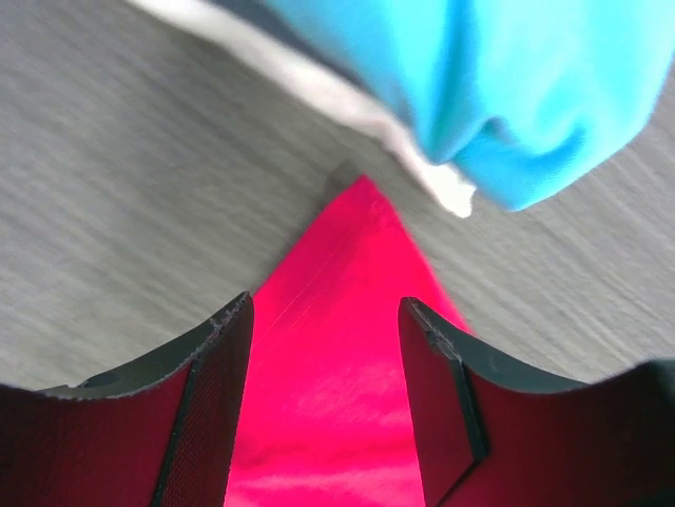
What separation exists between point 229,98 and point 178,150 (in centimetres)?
2.9

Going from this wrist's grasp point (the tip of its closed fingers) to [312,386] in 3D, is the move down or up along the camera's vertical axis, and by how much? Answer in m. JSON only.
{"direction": "down", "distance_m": 0.041}

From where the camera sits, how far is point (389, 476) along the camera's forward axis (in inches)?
8.07

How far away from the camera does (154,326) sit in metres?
0.171

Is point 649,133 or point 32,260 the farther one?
point 649,133

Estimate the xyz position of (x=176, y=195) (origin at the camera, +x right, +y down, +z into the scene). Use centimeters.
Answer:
(-6.5, -2.4, 16.6)

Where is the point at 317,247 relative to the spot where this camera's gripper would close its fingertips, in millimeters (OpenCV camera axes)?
(-6, -22, 33)

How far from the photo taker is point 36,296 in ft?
0.523

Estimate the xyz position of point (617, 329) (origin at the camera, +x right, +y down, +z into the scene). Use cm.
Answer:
(15.6, 4.1, 22.8)

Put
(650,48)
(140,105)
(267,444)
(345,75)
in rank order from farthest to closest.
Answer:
(267,444) → (140,105) → (345,75) → (650,48)

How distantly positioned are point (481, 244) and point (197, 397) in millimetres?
156

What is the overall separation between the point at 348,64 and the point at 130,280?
0.394ft

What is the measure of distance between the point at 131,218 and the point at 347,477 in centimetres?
15.4

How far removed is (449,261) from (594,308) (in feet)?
0.304

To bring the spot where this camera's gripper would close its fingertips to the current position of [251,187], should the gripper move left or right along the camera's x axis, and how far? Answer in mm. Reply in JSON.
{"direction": "left", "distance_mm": 33}

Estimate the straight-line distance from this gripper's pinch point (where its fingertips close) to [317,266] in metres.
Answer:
0.037

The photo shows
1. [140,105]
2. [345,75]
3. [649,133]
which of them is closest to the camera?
[345,75]

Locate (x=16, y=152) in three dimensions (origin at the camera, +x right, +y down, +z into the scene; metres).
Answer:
(-0.119, -0.038, 0.152)

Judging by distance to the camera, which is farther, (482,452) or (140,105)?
(140,105)

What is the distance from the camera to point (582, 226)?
21.4 cm

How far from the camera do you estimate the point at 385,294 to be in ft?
0.630

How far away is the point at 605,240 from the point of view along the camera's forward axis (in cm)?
21.9

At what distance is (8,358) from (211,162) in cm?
11.0

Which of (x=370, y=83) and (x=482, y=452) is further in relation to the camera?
(x=370, y=83)

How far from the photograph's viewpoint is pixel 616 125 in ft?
0.320

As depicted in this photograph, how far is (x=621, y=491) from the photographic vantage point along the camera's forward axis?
0.142ft

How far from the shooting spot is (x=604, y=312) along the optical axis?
0.738 ft
